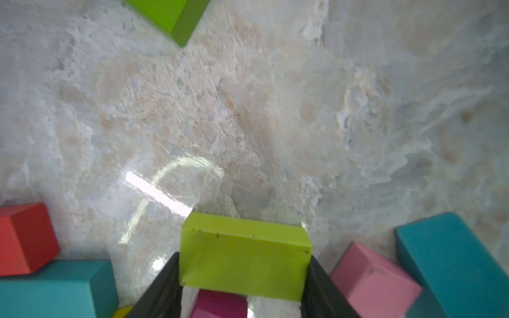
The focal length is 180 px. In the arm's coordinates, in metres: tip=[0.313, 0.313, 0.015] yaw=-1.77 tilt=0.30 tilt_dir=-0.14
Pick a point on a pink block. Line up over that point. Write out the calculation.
Pink block: pixel (214, 304)
Spot straight below the gripper: (244, 260)
Gap right in the image ≈ -0.015 m
Gap up in the image ≈ -0.018 m
Image right, in the arm's axes = (cos(yaw), sin(yaw)) = (cos(-1.77), sin(-1.77)) = (-0.198, -0.980)
Image up, in the arm's axes = (-sin(yaw), cos(yaw)) = (0.980, -0.198)
Move = gap right * image right + gap up * image up = -0.015 * (-0.198, -0.980) + (-0.018) * (0.980, -0.198) = (-0.015, 0.018) m
Goal = tip + move = (0.313, 0.313) + (-0.015, 0.018) = (0.298, 0.331) m
Length of the move = sqrt((-0.015)^2 + 0.018^2) = 0.023 m
Lined up before the move (within 0.02 m)? 0.023 >= 0.02, so no
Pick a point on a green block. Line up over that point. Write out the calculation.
Green block: pixel (241, 256)
Spot straight below the gripper: (244, 260)
Gap right in the image ≈ -0.001 m
Gap up in the image ≈ 0.011 m
Image right, in the arm's axes = (cos(yaw), sin(yaw)) = (cos(-1.77), sin(-1.77)) = (-0.198, -0.980)
Image up, in the arm's axes = (-sin(yaw), cos(yaw)) = (0.980, -0.198)
Move = gap right * image right + gap up * image up = -0.001 * (-0.198, -0.980) + 0.011 * (0.980, -0.198) = (0.011, -0.001) m
Goal = tip + move = (0.313, 0.313) + (0.011, -0.001) = (0.324, 0.312) m
Length of the move = sqrt(0.011^2 + (-0.001)^2) = 0.011 m
Lined up before the move (within 0.02 m)? 0.011 < 0.02, so yes
